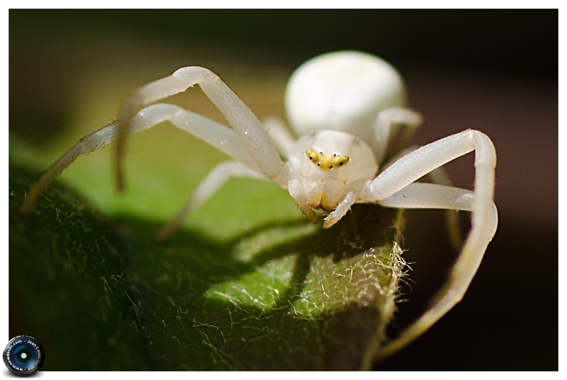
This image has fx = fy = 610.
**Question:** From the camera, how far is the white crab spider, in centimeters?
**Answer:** about 2.2 cm

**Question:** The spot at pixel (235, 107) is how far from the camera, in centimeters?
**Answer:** about 2.1 cm

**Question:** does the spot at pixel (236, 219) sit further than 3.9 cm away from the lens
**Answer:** no

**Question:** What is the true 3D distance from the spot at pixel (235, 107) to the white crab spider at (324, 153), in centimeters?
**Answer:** about 0.4 cm

